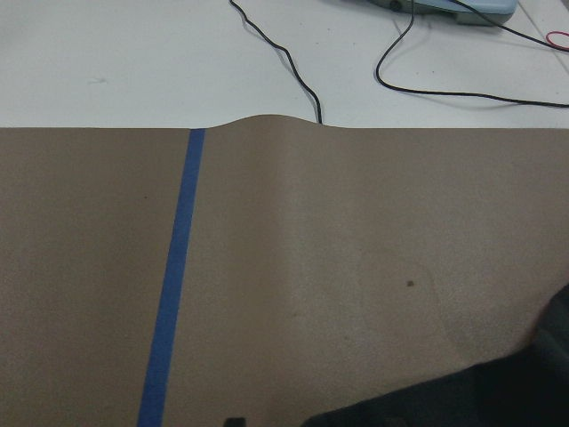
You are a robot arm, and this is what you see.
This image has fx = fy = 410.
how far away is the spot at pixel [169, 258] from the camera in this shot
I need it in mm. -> 218 mm.
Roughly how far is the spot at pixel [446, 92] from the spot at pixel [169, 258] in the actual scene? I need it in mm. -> 389 mm.
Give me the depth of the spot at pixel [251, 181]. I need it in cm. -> 25.1 cm.
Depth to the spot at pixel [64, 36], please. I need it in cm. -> 53.4 cm.
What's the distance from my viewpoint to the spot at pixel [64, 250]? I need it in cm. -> 22.1 cm.
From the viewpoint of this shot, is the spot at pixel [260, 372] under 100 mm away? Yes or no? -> No.
